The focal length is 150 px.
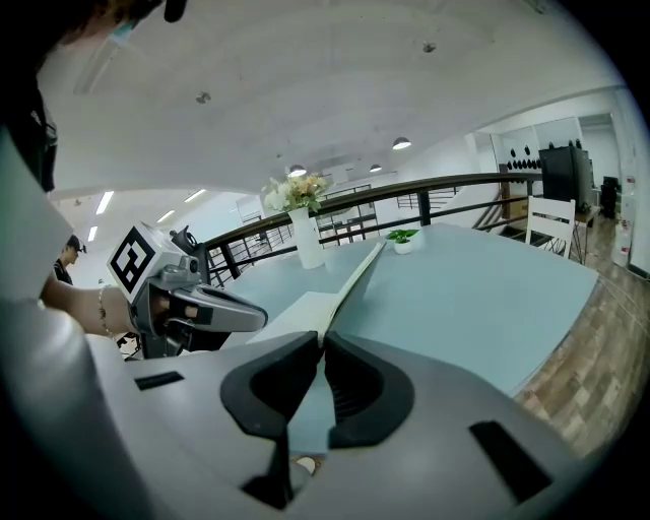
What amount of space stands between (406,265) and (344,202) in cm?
56.7

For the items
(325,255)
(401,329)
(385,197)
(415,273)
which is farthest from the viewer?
(385,197)

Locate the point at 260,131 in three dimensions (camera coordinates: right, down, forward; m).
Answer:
(-1.601, -3.107, 2.989)

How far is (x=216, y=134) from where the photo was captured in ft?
7.77

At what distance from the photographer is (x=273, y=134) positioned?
10.626 feet

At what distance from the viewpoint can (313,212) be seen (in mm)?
901

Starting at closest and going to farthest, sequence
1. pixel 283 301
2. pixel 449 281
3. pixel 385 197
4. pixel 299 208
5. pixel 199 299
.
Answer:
pixel 199 299 < pixel 449 281 < pixel 283 301 < pixel 299 208 < pixel 385 197

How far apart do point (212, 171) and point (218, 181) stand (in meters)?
0.30

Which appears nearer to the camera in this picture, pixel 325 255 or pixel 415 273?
pixel 415 273

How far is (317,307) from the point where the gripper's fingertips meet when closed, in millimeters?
237

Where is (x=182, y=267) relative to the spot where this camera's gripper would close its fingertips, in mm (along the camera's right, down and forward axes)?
(-170, -40, 42)

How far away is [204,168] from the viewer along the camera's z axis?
95.36 inches

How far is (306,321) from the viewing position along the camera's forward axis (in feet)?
0.98

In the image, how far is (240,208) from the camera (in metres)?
5.11

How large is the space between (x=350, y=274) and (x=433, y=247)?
32.1 cm

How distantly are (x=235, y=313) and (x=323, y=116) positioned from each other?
4683 mm

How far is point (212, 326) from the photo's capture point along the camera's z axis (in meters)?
0.13

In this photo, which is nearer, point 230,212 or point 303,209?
point 303,209

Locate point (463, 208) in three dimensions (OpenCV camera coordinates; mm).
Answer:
(986, -346, 846)

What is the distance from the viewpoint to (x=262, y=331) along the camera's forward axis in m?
0.29

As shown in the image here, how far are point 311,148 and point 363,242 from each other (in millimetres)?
4629

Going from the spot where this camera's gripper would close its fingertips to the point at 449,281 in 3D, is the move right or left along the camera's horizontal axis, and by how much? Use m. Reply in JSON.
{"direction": "right", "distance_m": 0.287}

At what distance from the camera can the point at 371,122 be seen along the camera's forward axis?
3.42 meters

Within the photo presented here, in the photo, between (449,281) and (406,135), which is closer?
(449,281)

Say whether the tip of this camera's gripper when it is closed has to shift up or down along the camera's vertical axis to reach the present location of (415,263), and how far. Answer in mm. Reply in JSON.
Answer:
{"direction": "up", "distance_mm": 34}

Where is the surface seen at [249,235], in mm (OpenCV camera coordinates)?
(-506, -147, 954)

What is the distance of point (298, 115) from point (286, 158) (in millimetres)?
1483
